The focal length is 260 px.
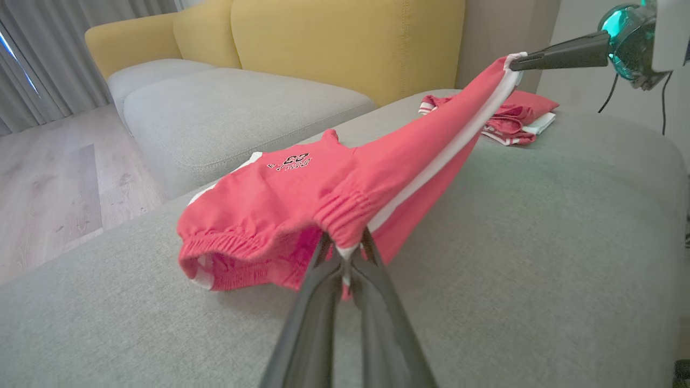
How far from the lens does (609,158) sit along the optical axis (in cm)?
33.6

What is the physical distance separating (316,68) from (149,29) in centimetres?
198.2

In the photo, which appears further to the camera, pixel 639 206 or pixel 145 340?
pixel 639 206

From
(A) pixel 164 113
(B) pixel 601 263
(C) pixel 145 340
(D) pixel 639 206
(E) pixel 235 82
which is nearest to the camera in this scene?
(C) pixel 145 340

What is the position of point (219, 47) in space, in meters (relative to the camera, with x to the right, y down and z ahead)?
(-0.736, -0.927, 1.517)

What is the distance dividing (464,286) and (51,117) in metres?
3.771

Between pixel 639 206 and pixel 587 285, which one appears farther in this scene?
pixel 639 206

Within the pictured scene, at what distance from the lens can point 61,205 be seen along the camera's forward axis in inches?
43.25

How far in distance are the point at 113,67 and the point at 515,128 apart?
110.79 inches

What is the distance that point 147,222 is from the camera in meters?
0.317

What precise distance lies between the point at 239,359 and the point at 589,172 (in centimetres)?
42.0

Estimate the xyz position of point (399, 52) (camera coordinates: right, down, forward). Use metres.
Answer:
(0.147, -0.416, 0.708)

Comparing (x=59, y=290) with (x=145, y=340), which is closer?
(x=145, y=340)

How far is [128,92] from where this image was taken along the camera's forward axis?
1.238 m

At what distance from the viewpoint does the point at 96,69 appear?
8.119 feet

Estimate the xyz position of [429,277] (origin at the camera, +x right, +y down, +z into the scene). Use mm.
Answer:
(67, 57, 208)

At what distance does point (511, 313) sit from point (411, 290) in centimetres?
7.2

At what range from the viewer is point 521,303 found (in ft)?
0.625

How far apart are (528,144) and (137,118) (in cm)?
111.5

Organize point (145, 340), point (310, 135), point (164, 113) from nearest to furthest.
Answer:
point (145, 340), point (310, 135), point (164, 113)

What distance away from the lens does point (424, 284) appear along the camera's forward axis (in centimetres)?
20.4

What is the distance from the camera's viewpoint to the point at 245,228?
18.9 centimetres

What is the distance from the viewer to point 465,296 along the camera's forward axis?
0.195 metres
